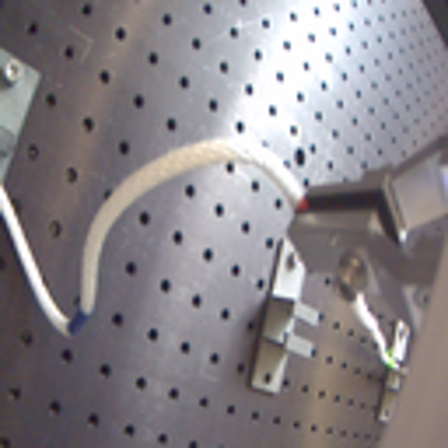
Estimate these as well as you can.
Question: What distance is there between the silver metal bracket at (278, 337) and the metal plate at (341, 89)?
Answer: 0.190 metres

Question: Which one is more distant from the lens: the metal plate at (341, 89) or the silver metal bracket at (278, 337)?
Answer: the metal plate

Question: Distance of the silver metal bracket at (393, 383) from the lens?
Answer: 0.382 metres

